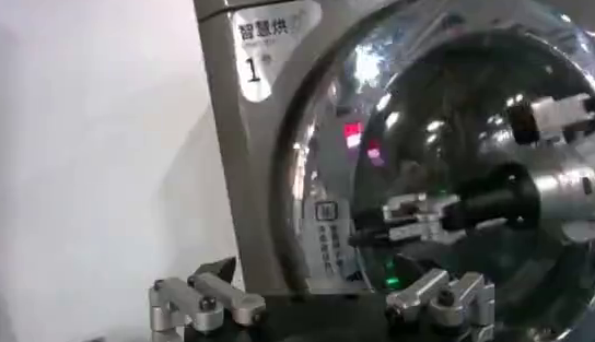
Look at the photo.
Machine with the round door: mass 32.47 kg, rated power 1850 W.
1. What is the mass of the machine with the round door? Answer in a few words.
32.47 kg
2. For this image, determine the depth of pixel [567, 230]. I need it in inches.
14 inches.
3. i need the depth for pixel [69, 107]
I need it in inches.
42 inches.
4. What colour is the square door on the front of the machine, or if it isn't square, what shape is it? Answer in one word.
Round
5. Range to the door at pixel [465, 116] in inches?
20 inches.
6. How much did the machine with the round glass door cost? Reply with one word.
Unknown
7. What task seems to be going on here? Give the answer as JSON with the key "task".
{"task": "a robot gripper is positioned in front of a machine with a round door, possibly to open or load it"}
